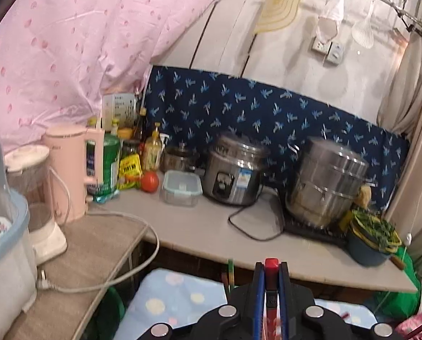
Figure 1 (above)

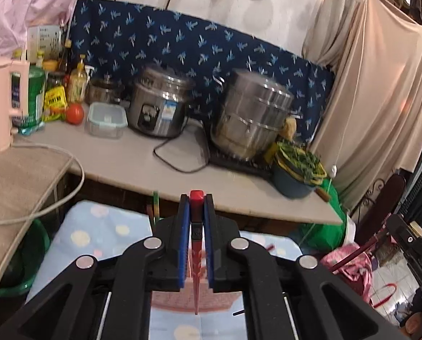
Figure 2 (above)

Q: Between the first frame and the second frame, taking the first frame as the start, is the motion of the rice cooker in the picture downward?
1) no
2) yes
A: 1
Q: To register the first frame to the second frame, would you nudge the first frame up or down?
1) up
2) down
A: 1
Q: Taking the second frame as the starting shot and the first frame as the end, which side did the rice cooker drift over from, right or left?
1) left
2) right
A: 1
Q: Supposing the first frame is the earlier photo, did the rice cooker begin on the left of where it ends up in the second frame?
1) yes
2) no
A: 2
